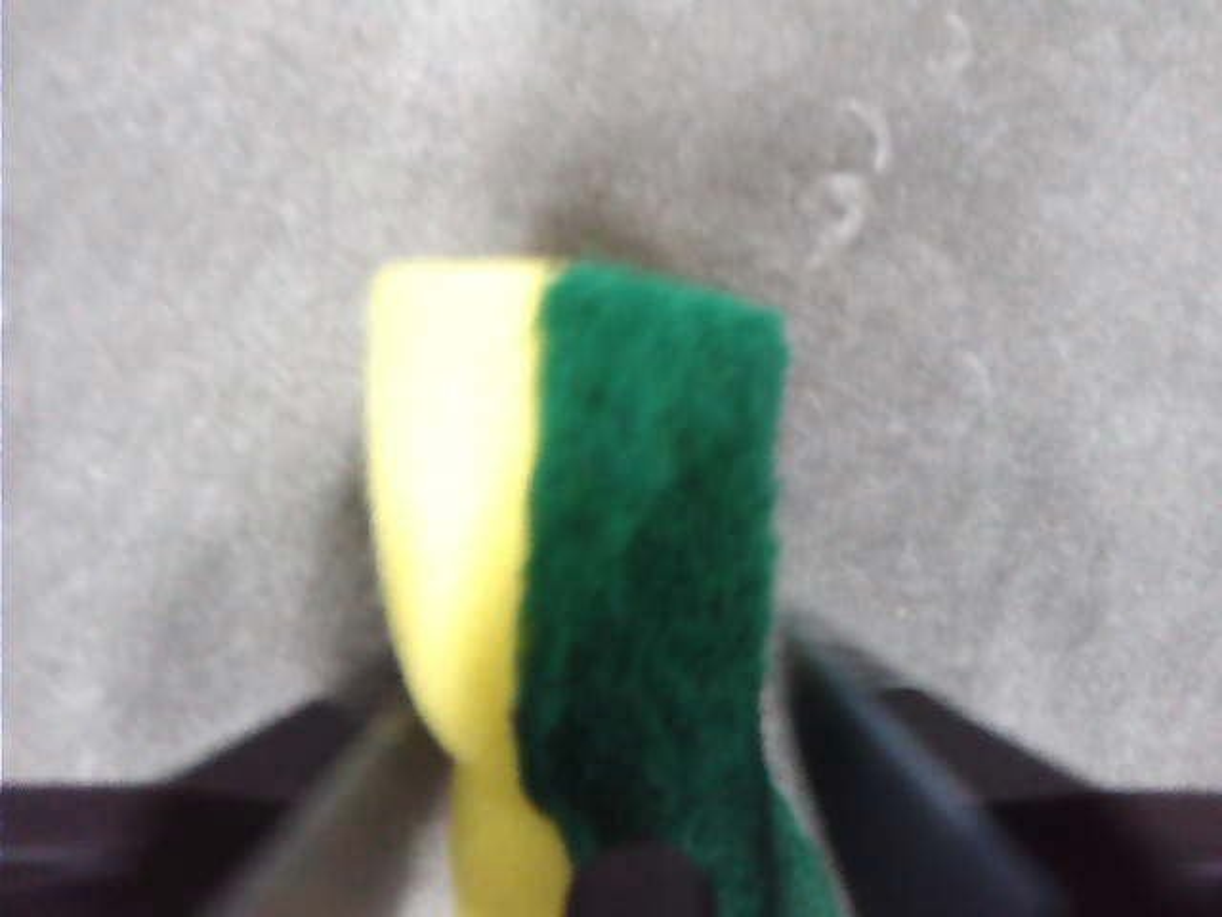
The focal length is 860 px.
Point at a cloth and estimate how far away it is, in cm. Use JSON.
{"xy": [571, 572], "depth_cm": 9.6}
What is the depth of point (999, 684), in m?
0.146
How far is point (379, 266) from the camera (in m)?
0.128
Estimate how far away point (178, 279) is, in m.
0.124
